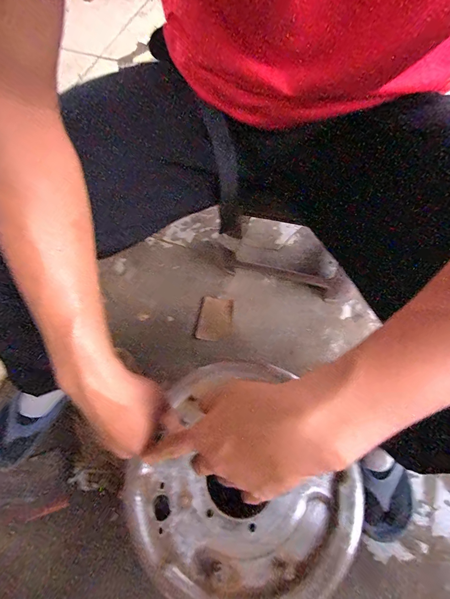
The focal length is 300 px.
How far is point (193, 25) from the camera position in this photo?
0.836 feet

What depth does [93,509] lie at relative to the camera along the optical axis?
552mm

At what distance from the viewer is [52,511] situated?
55.3cm

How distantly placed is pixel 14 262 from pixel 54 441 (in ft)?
1.599

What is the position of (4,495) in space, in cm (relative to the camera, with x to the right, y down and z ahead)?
(-40.2, 35.7, 55.5)

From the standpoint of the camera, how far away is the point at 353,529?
362mm

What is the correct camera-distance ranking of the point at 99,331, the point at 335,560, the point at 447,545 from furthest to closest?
the point at 447,545, the point at 335,560, the point at 99,331

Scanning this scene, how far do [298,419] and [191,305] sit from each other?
564mm

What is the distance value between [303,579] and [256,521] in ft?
0.241

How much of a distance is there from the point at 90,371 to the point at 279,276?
1.790 ft

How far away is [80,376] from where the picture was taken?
0.247m

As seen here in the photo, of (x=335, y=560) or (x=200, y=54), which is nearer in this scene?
(x=200, y=54)

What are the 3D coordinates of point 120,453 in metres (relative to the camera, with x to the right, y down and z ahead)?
(-0.101, 0.149, 0.295)

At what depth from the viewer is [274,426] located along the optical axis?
0.175 m

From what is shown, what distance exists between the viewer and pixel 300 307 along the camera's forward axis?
27.41 inches

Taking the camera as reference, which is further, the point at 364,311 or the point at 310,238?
the point at 310,238

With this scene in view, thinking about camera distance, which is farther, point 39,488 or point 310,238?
point 310,238

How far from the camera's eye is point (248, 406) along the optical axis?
0.207m

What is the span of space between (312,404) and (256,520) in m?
0.312

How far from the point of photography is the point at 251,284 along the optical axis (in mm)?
726

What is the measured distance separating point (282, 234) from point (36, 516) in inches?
30.35

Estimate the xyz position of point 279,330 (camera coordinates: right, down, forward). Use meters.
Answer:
(0.122, 0.069, 0.682)

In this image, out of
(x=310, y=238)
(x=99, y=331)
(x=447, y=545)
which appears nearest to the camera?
(x=99, y=331)
